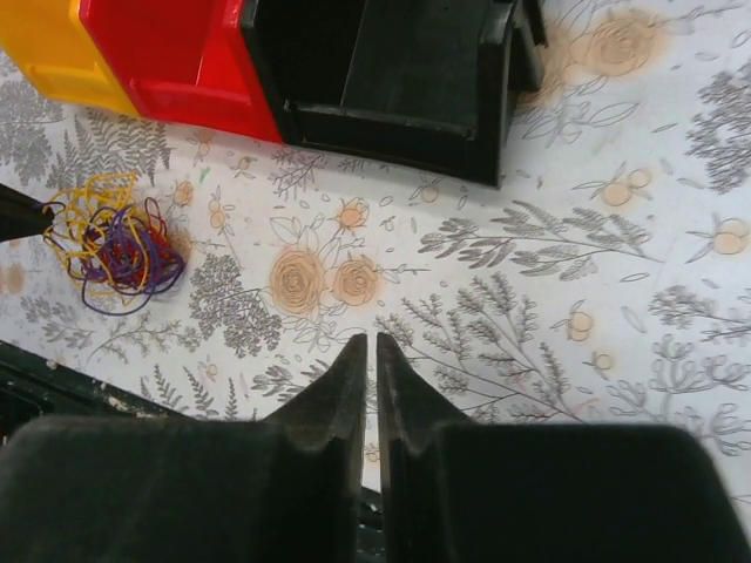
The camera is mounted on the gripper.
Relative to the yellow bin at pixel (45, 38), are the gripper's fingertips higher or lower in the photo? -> lower
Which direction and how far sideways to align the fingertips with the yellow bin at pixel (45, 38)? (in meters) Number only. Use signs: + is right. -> -0.243
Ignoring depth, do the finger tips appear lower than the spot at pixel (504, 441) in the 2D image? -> no
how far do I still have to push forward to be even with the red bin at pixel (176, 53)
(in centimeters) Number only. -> 22.7
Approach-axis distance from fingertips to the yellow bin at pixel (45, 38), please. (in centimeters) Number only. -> 27.3
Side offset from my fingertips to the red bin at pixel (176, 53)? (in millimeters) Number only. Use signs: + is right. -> -130
